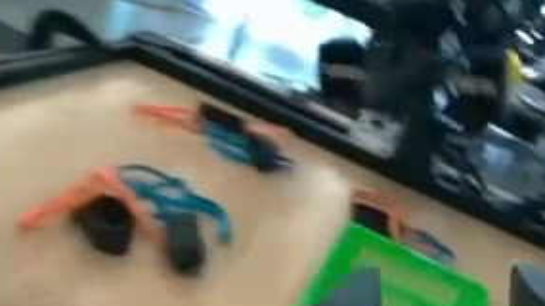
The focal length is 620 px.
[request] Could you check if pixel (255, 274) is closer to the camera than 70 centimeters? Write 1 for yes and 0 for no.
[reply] 1
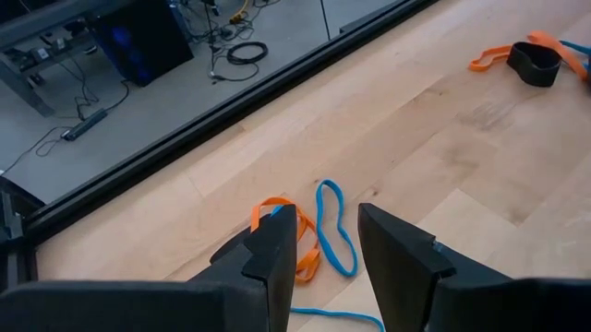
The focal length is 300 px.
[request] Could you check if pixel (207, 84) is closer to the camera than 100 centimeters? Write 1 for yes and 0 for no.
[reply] 0
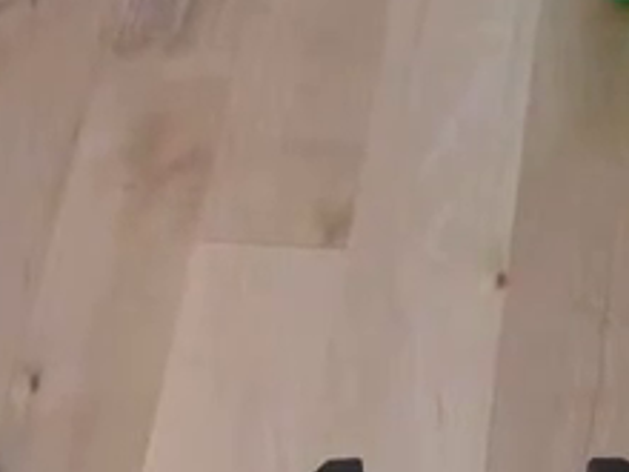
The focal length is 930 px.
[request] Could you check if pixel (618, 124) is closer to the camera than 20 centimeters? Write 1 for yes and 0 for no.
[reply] 0
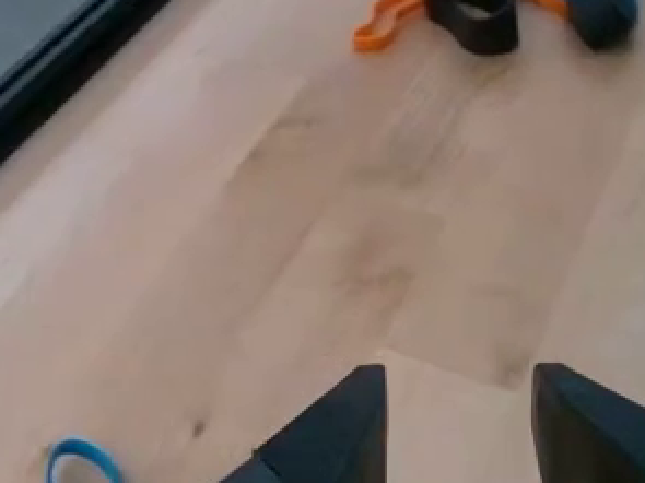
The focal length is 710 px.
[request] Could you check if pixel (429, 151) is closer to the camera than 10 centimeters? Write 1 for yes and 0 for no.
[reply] 0
